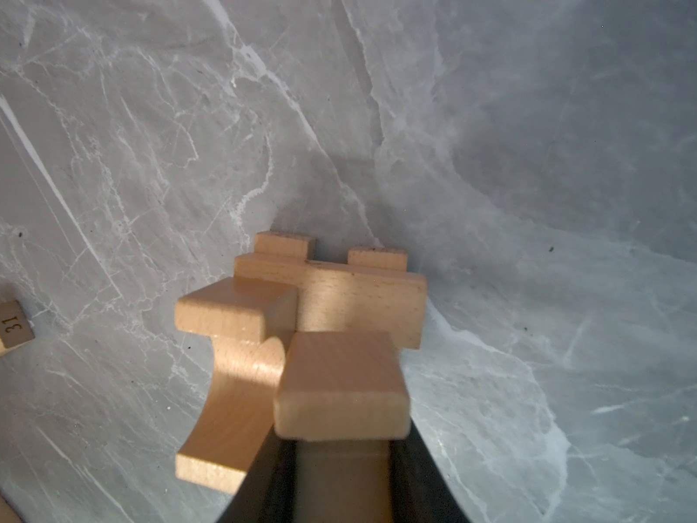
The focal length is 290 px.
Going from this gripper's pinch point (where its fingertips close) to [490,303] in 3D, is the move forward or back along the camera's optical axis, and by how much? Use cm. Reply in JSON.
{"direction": "forward", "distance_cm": 3.5}

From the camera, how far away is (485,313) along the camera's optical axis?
0.431 feet

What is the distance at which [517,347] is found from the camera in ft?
0.431

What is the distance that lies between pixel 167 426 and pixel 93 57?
0.190m

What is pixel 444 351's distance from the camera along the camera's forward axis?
13.7 cm

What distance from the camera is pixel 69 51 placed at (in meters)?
0.145

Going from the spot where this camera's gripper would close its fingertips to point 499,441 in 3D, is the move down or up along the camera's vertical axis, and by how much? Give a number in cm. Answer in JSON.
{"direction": "down", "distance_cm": 3.0}

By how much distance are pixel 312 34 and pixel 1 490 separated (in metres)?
0.342

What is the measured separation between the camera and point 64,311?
0.171m

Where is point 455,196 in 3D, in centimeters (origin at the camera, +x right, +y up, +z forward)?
(4.6, 2.6, 12.6)

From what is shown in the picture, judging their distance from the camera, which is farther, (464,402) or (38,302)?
(38,302)

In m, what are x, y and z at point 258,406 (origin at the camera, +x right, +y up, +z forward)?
(-0.033, -0.049, 0.107)

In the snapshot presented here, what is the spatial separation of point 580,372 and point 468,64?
13.0cm

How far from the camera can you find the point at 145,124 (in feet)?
0.472

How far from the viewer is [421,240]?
131 mm

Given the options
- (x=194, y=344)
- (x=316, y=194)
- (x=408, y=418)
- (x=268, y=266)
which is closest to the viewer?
(x=408, y=418)

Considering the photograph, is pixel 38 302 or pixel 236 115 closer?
pixel 236 115

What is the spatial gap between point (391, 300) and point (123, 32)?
0.574 ft

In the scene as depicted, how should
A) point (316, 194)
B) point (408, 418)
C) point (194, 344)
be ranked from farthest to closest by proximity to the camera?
point (194, 344) → point (316, 194) → point (408, 418)

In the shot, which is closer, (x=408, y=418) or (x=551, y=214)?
(x=408, y=418)

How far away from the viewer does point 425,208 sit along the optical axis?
0.422 feet

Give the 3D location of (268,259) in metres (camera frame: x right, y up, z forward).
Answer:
(-0.032, 0.001, 0.117)

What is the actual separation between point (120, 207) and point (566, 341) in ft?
0.734

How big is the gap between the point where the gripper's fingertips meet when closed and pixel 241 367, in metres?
0.043

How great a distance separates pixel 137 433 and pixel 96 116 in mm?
169

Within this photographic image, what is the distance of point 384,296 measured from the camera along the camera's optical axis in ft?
0.355

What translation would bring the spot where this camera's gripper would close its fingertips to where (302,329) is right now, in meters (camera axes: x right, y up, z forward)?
(-0.016, 0.023, 0.020)
